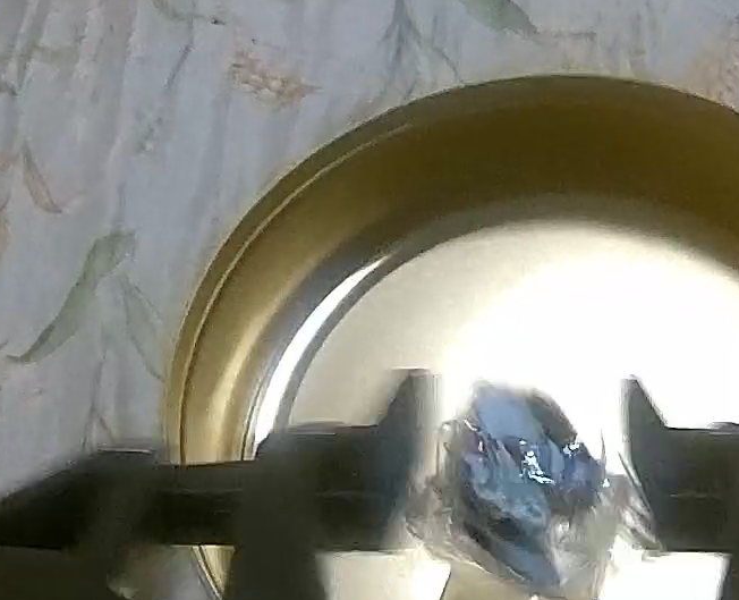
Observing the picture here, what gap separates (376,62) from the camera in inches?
18.55

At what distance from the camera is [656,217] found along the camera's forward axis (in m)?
0.391

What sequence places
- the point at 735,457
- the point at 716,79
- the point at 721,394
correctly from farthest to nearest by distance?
the point at 716,79 > the point at 721,394 > the point at 735,457

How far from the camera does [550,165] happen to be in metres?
0.389

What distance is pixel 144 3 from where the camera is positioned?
546 millimetres

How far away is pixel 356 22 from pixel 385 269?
172 millimetres

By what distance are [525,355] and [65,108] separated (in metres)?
0.323

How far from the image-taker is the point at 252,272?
36.1cm

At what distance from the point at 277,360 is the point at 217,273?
6.8 centimetres

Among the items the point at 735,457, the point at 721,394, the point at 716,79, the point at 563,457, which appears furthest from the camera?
the point at 716,79

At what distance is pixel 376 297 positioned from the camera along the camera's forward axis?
407 millimetres

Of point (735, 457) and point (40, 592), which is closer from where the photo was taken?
point (40, 592)

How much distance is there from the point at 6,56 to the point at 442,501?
527 millimetres

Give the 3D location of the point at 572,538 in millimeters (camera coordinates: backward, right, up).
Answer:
(-125, 30, -37)

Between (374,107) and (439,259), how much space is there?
10.0 cm

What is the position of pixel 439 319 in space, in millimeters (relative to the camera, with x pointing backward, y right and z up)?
(-396, 32, -9)

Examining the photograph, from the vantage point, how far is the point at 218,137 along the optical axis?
46.8cm

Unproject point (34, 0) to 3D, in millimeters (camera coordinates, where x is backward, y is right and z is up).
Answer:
(-571, -258, 210)

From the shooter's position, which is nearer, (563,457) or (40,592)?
(40,592)

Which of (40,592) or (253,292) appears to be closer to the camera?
(40,592)

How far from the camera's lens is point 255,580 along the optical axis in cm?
7.5

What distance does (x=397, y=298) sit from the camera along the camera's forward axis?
40.4 centimetres
